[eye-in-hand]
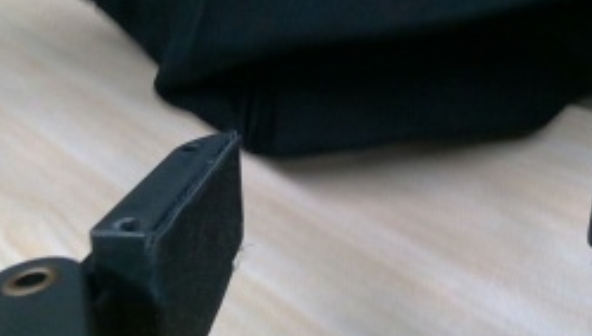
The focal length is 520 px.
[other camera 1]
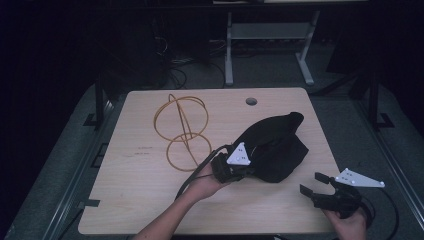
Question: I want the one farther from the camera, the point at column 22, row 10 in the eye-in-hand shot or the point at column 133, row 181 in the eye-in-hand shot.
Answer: point at column 22, row 10 in the eye-in-hand shot

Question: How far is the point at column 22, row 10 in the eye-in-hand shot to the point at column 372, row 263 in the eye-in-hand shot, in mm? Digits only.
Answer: 303

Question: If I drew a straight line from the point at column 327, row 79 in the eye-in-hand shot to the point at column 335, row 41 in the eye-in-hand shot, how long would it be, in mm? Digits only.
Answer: 32

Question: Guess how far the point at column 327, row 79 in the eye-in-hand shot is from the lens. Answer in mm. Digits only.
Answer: 189

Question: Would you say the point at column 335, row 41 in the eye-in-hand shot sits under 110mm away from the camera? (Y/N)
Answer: N.

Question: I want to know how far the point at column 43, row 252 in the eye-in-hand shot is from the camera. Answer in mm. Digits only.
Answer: 211

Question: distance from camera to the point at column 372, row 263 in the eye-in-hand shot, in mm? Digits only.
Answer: 168

